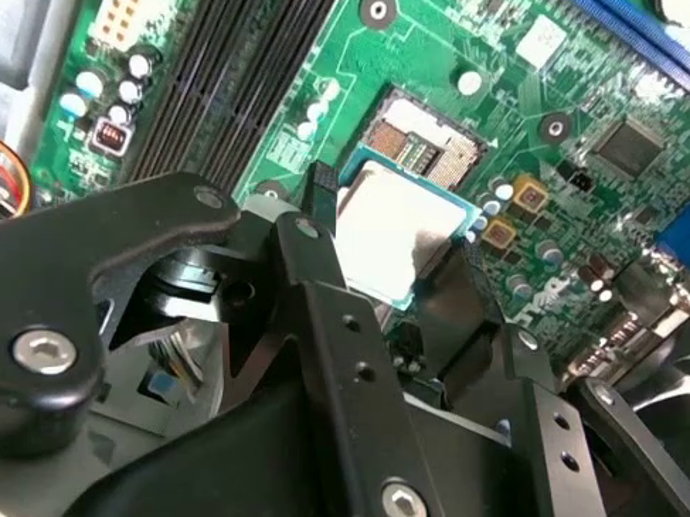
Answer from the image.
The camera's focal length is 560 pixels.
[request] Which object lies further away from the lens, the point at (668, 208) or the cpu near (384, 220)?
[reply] The point at (668, 208).
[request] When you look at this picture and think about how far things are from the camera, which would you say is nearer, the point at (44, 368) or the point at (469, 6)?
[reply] The point at (44, 368).
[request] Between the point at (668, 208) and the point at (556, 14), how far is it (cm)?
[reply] 9.1 cm.
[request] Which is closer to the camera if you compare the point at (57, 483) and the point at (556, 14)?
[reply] The point at (57, 483).
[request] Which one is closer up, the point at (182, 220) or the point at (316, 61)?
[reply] The point at (182, 220).
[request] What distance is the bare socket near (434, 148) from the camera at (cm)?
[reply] 20.0 cm.
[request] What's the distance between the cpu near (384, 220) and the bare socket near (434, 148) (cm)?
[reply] 6.5 cm.
